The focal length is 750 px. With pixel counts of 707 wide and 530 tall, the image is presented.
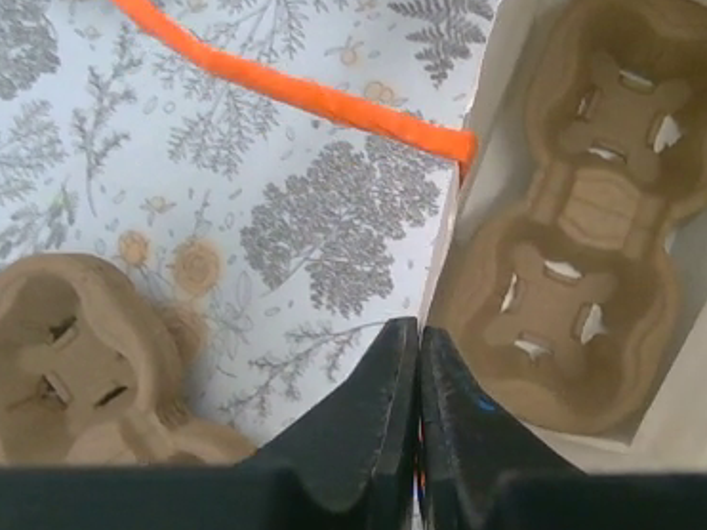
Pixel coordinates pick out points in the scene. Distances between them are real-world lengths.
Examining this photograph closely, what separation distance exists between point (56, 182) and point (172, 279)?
0.299 feet

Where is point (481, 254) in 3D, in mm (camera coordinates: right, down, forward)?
(64, -5, 367)

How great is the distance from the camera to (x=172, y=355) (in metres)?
0.386

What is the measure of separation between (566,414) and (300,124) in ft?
0.696

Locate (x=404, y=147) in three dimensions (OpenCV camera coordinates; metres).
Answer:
(0.029, -0.065, 0.412)

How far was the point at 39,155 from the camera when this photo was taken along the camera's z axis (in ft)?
1.489

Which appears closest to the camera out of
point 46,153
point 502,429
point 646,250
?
point 502,429

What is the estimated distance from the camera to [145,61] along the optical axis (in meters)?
0.441

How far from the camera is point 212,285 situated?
1.421 feet

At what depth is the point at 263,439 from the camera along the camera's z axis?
42.8 cm

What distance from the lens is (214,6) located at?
0.432 meters

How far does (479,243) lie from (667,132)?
116mm

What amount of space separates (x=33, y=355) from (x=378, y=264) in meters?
0.193

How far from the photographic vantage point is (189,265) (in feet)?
1.430

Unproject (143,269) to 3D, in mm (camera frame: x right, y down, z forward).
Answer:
(-119, 3, 441)

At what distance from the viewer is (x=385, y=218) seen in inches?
16.29

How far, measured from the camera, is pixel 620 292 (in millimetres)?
367

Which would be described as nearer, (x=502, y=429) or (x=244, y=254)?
(x=502, y=429)

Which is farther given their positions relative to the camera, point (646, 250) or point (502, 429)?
point (646, 250)

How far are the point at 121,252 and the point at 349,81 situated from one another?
0.539 ft

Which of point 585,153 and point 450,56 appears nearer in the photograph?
point 585,153

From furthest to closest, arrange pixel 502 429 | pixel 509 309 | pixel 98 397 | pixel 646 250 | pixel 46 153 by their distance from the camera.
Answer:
1. pixel 46 153
2. pixel 98 397
3. pixel 509 309
4. pixel 646 250
5. pixel 502 429
